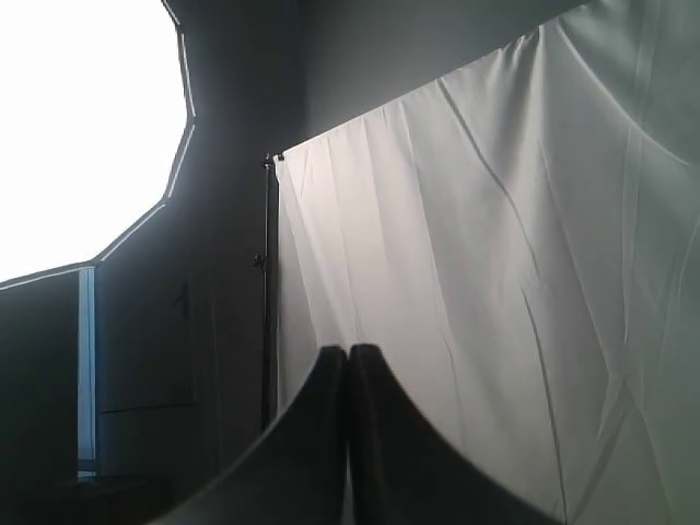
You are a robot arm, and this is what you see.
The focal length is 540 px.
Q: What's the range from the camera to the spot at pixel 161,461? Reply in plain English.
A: The range from the camera to the spot at pixel 161,461 is 2150 mm.
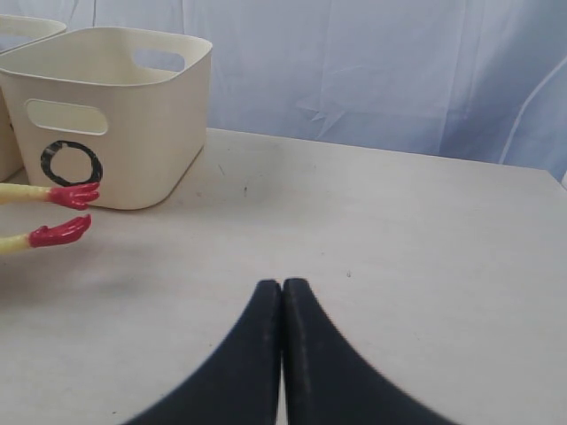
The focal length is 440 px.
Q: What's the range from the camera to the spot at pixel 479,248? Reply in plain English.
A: The range from the camera to the spot at pixel 479,248 is 482 mm.
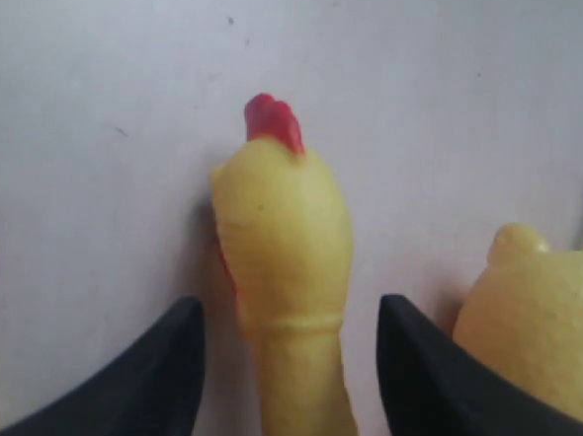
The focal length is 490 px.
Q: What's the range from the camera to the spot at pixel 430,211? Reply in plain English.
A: The range from the camera to the spot at pixel 430,211 is 224 mm.
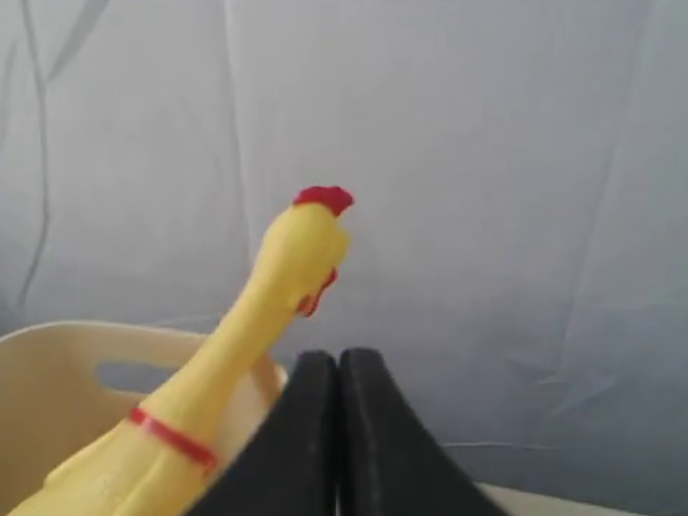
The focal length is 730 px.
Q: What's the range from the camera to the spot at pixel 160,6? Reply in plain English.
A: The range from the camera to the spot at pixel 160,6 is 471 mm.
